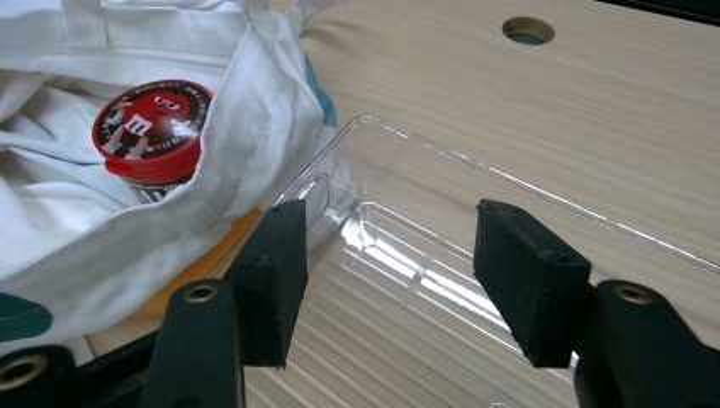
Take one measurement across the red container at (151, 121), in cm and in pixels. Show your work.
Actual size ~ 6.6 cm
Opposite edges: (136, 195), (158, 81)
Size in the image = sqrt((158 - 136)**2 + (195 - 81)**2) = 116 px
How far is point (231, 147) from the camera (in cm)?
15.1
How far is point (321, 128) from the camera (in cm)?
20.1
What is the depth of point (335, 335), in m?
0.207
